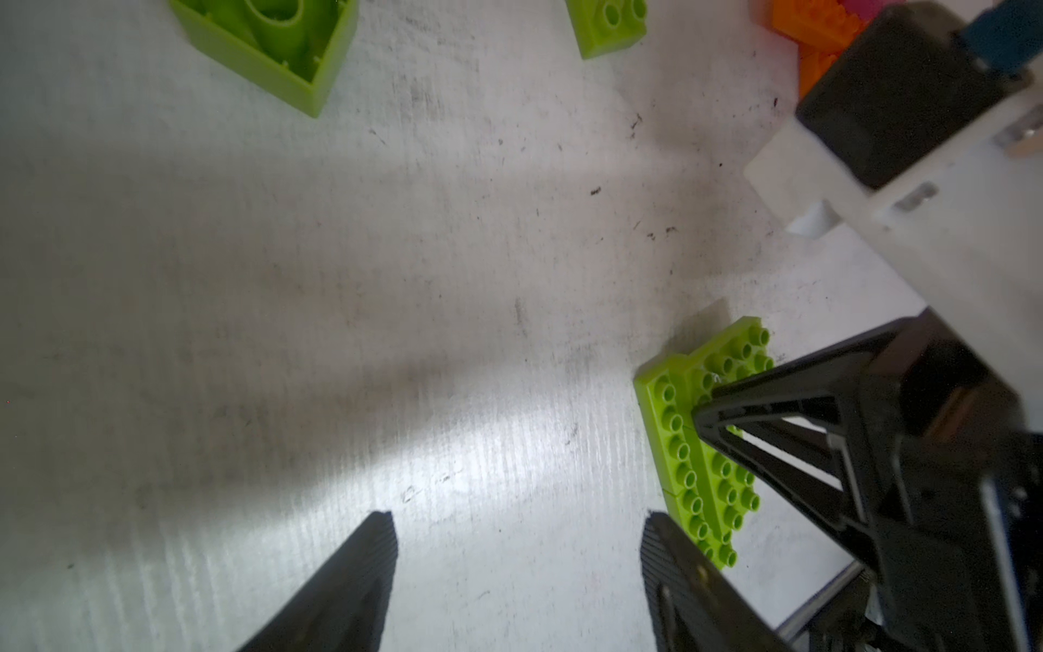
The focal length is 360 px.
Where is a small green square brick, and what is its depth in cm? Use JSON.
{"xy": [606, 21], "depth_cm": 14.2}
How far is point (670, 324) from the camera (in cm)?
19.1
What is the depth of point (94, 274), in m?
0.094
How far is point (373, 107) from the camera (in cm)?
12.0
